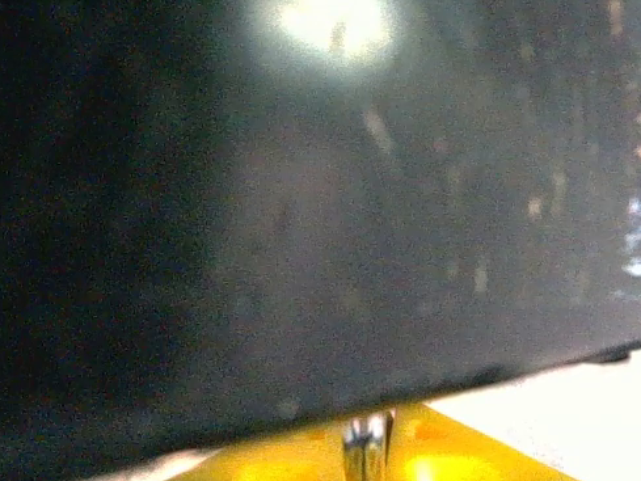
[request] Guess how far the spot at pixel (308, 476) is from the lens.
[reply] 71 millimeters
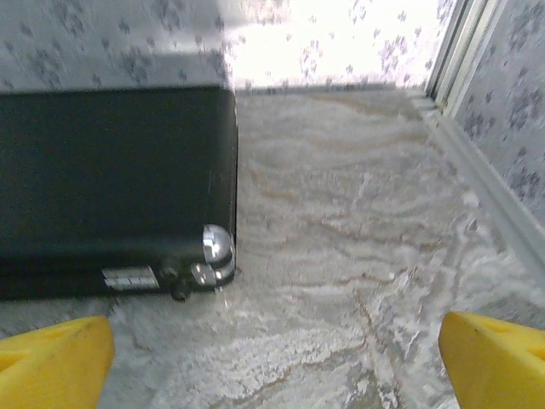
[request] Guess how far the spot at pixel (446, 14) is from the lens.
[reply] 425 millimeters
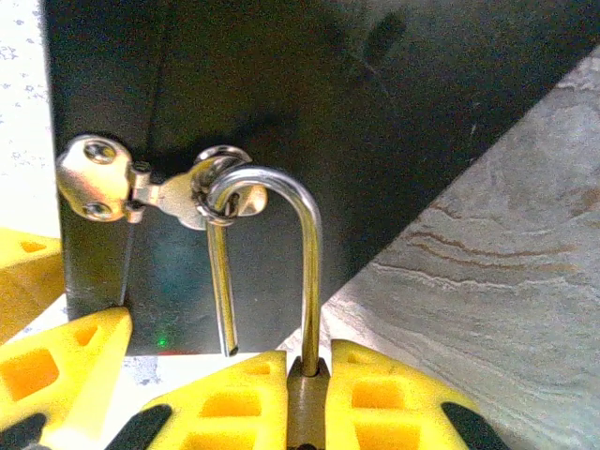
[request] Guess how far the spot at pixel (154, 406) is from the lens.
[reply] 64 millimeters
